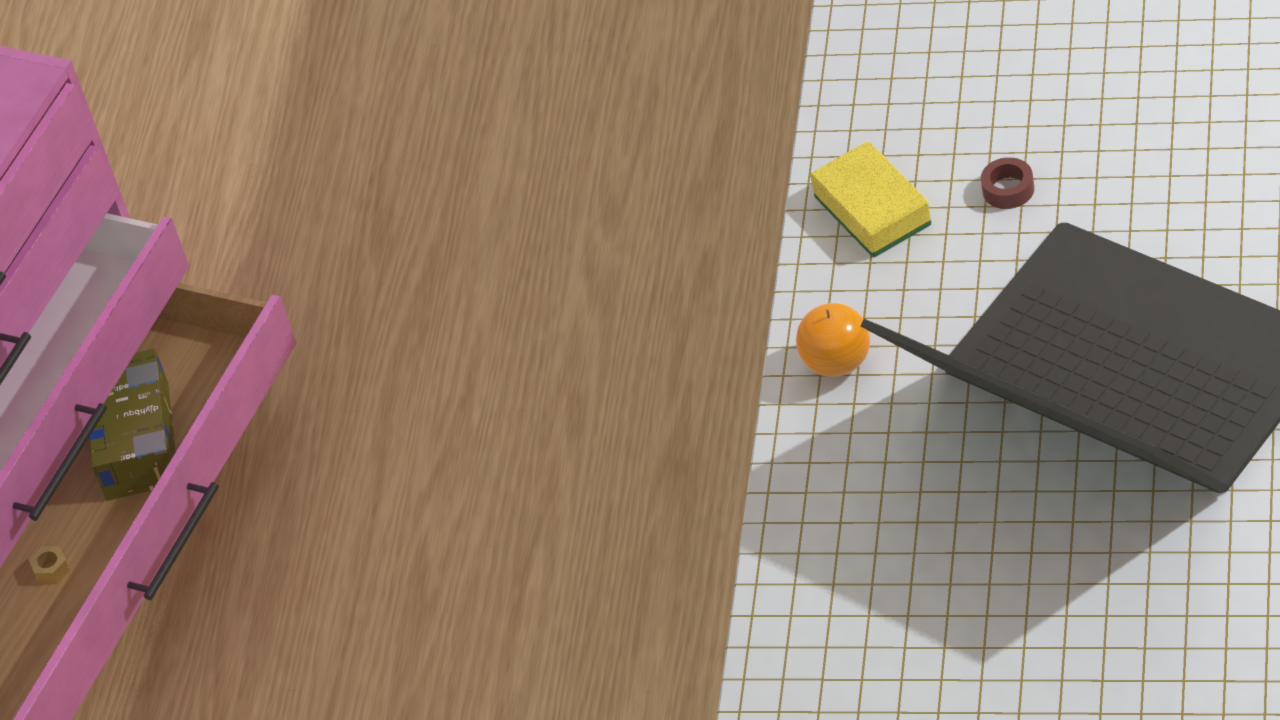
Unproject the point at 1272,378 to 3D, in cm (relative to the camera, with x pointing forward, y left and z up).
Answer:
(370.9, -57.1, -1.7)

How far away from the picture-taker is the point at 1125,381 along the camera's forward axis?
3733 millimetres

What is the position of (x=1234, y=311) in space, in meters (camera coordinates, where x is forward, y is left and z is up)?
(3.768, -0.545, 0.044)

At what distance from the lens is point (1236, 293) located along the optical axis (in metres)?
3.781

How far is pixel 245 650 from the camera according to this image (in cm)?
477.2

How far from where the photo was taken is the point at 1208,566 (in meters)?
3.598

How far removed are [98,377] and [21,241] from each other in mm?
191

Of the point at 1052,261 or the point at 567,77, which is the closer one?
the point at 1052,261

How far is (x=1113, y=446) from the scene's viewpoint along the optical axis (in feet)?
12.135

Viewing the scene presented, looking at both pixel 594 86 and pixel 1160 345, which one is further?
pixel 594 86

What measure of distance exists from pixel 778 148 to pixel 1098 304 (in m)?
1.401

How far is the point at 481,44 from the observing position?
17.625 feet

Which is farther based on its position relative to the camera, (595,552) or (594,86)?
(594,86)

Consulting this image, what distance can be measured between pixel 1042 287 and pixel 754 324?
3.855ft

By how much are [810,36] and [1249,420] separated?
683mm

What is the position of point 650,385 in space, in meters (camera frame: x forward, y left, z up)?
(4.938, -0.013, -0.031)

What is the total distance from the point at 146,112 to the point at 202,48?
128 millimetres

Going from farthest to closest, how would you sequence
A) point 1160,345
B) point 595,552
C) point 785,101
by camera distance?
1. point 785,101
2. point 595,552
3. point 1160,345

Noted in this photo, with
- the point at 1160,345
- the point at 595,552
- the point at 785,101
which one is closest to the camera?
the point at 1160,345

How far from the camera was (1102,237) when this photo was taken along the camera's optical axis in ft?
12.642

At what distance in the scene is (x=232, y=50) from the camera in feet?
17.853

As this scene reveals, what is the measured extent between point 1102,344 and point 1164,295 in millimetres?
80

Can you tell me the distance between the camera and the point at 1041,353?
3.772 metres
